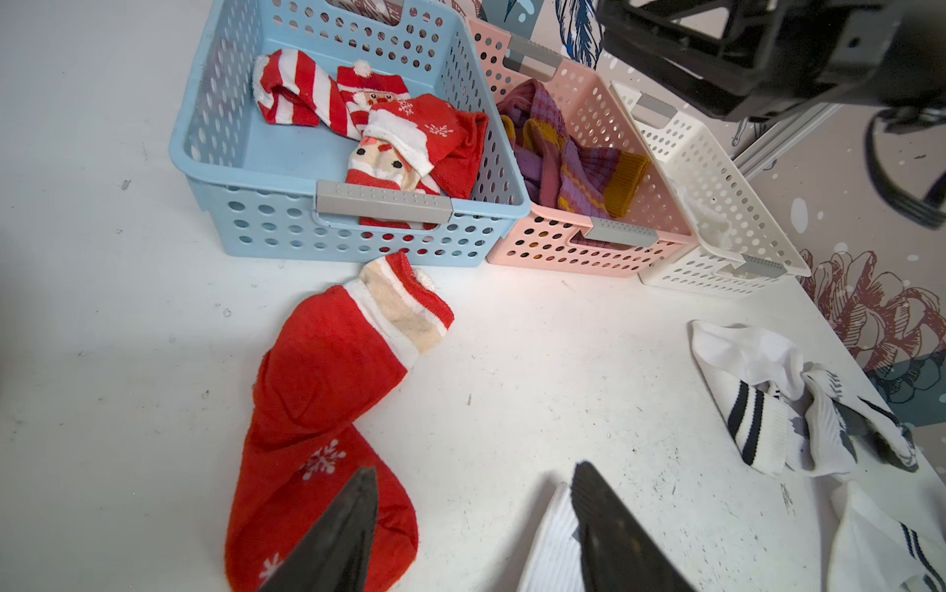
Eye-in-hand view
1. If the image were rotated by two quarter turns, would the striped Santa sock near (297, 95) sit on the right or left?
Right
2. In a y-up frame laid over the photo, is the y component of the offset vector from the red snowflake sock near (353, 338) toward the striped Santa sock near (297, 95) positive or negative?
Positive
